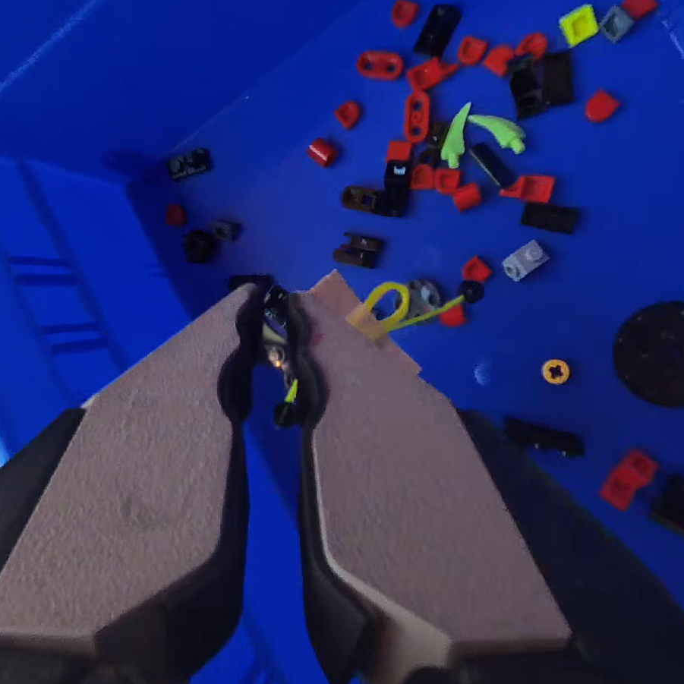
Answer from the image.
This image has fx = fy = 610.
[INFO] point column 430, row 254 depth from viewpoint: 8.5 inches
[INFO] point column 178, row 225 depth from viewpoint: 9.3 inches
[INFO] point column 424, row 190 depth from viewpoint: 8.4 inches
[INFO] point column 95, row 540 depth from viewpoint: 2.8 inches
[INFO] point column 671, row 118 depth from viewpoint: 7.7 inches
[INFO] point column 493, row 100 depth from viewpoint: 8.2 inches
